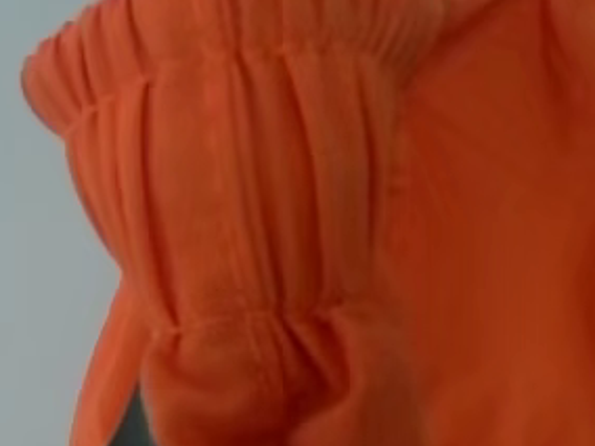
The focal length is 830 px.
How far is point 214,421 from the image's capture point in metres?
0.059

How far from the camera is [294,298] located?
6.1 centimetres

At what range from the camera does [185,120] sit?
0.201 feet

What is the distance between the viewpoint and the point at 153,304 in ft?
0.202

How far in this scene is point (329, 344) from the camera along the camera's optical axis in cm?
6.1

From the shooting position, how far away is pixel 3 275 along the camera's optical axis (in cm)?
29.5

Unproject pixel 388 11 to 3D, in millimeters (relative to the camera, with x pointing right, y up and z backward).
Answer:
(6, 16, -67)

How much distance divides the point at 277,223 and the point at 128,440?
0.87 inches

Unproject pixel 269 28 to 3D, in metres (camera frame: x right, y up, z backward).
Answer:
(-0.002, 0.014, -0.063)

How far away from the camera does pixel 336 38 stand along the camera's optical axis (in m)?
0.065

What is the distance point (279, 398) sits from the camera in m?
0.060

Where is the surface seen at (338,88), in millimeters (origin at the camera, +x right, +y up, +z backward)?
(3, 10, -64)

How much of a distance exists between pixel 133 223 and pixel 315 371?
0.057 feet

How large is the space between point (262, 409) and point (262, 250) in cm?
1.2

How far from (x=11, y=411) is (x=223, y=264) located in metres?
0.248

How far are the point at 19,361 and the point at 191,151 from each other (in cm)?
24.6

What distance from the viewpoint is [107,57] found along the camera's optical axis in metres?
0.063
